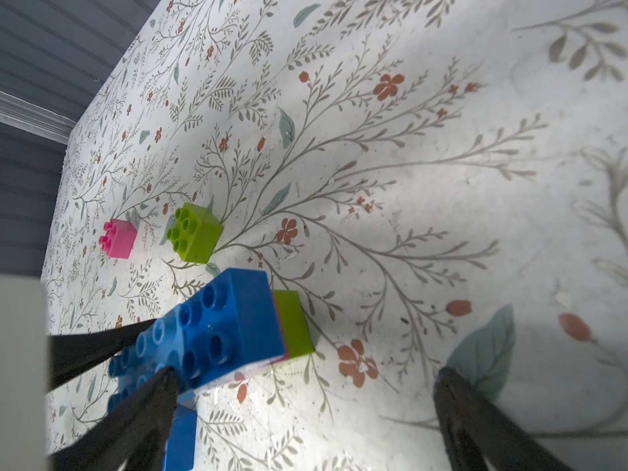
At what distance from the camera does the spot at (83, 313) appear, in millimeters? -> Approximately 351 mm.
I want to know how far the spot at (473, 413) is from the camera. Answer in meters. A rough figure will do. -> Roughly 0.08 m.
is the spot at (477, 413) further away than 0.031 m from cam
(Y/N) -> Y.
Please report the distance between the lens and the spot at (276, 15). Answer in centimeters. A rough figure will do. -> About 20 cm.
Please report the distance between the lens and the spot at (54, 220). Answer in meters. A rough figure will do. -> 0.57 m or so.
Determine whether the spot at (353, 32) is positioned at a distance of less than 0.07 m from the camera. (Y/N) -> N.
